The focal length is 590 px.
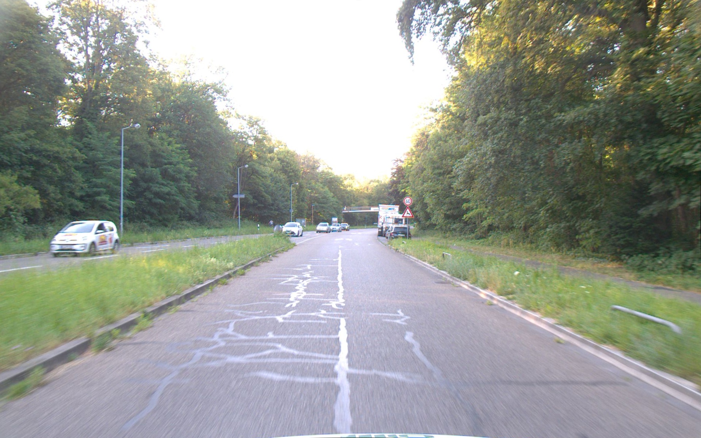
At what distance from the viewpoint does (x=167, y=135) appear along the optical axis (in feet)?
214

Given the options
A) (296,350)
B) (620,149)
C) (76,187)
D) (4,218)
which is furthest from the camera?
(76,187)

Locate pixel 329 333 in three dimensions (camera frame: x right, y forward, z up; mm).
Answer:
(-378, 8300, -1578)

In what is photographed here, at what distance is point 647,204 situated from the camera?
19.4m

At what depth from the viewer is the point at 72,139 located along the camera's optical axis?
4406 centimetres

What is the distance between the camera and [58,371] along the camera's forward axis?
20.0ft

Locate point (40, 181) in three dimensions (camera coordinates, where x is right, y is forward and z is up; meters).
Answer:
(-19.36, 36.15, 2.01)

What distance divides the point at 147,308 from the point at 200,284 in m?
3.65

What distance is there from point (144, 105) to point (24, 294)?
44698 mm

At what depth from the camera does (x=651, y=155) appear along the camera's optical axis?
16041 mm

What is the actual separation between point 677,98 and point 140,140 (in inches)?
1869

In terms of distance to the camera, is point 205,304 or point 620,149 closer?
point 205,304

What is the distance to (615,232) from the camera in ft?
63.9

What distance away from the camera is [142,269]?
40.8 ft

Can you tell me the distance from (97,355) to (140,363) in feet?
2.23

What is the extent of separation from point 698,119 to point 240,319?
40.3 feet

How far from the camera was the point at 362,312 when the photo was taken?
34.0ft

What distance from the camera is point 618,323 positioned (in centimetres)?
709

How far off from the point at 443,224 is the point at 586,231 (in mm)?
33221

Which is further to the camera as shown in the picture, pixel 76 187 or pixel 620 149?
pixel 76 187

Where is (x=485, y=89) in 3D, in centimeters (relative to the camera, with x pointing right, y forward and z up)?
(424, 1941, 394)

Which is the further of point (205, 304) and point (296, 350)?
point (205, 304)

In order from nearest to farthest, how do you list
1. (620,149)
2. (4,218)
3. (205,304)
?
(205,304) → (620,149) → (4,218)
